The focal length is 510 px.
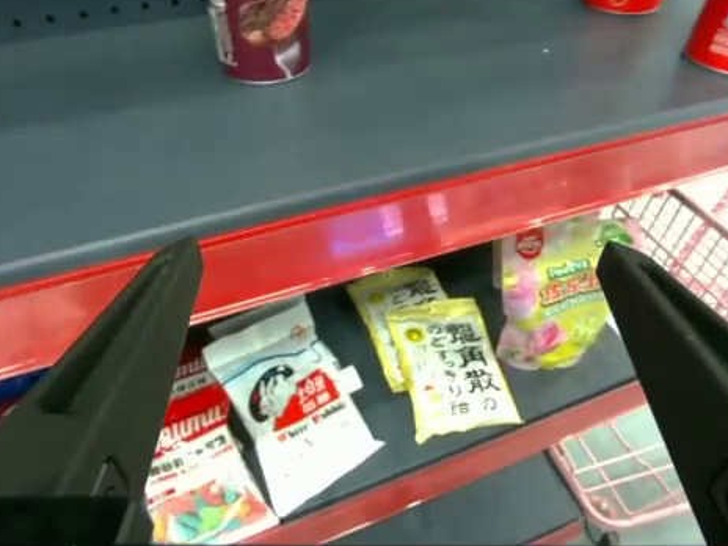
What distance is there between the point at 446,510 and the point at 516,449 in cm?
36.1

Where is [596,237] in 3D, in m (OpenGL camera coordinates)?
(0.268, 0.040, -0.594)

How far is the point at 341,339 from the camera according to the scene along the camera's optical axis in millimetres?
704

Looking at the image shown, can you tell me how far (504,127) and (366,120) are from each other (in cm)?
8.3

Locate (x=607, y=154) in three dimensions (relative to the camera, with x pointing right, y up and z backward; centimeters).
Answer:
(14.6, 7.1, -31.0)

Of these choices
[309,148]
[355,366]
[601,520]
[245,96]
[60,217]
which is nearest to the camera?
[60,217]

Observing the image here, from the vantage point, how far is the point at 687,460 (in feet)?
0.310

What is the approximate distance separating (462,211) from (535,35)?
222 mm

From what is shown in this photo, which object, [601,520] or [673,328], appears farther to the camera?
[601,520]

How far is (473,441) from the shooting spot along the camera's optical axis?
608mm

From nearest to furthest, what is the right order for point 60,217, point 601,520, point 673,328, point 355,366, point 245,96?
point 673,328 < point 60,217 < point 245,96 < point 355,366 < point 601,520

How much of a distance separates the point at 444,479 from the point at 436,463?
29mm

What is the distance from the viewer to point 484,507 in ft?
3.061

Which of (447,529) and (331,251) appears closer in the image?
(331,251)

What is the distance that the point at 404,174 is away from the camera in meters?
0.276

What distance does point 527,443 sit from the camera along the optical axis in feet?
2.102

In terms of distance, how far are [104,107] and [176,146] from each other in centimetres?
8.1

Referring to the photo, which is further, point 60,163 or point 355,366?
point 355,366

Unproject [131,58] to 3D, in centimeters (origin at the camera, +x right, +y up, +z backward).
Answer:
(-17.9, 16.4, -39.6)

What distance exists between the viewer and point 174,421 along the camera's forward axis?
1.879 ft

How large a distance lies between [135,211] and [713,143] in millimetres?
357

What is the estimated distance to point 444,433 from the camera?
602mm

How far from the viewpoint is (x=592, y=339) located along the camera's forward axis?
0.670 metres
